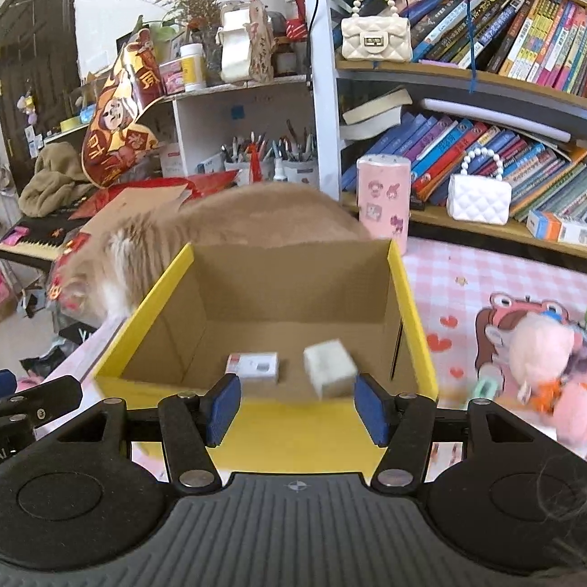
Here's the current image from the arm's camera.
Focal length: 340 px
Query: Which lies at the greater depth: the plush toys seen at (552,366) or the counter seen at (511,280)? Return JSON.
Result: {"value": "counter"}
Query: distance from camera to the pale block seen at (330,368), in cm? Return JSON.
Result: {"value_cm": 32.8}
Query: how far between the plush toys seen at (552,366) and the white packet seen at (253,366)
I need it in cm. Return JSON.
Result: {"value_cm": 32.0}
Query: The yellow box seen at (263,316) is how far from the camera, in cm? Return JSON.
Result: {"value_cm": 43.3}
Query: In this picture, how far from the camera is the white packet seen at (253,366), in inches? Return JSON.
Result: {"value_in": 14.0}
